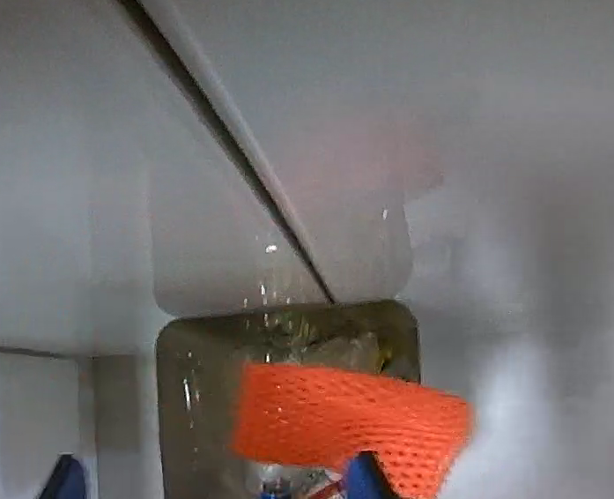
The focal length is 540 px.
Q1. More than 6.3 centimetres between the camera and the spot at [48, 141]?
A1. Yes

